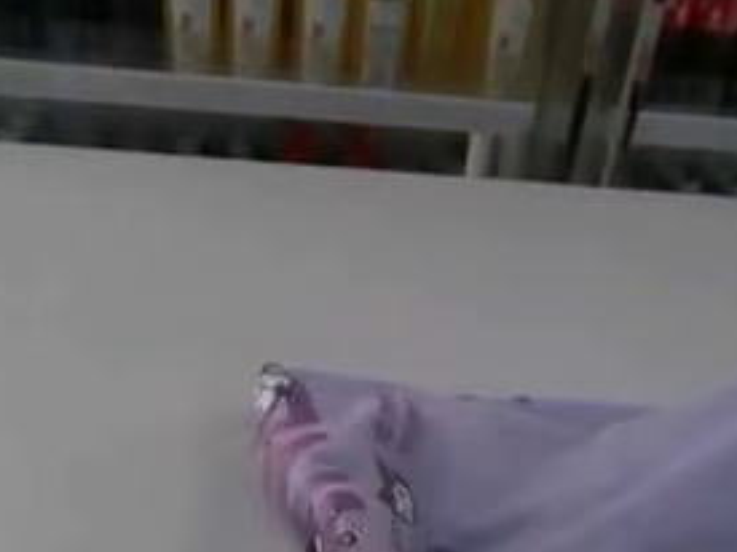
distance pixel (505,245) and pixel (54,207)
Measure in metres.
Best guess: 0.230 m.
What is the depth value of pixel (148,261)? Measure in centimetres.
Around 40.3 cm.
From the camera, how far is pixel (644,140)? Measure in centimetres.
Its depth is about 112.3 cm.
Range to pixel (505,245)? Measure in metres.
I'd say 0.470 m.
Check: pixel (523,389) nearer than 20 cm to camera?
No
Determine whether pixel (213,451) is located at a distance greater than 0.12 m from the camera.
Yes
